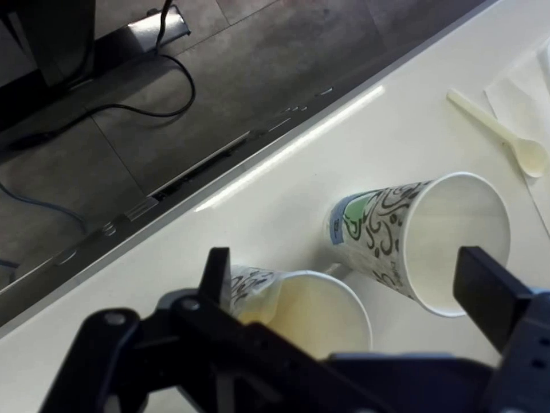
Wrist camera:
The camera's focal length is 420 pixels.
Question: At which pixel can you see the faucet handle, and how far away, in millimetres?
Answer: I'd need a view that shows the faucet handle, and this one doesn't.

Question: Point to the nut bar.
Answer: I can't spot any nut bar.

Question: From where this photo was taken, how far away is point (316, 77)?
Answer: The camera sees point (316, 77) at a depth of 1262 mm.

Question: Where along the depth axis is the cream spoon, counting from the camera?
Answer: In this image, the depth of the cream spoon is roughly 429 mm.

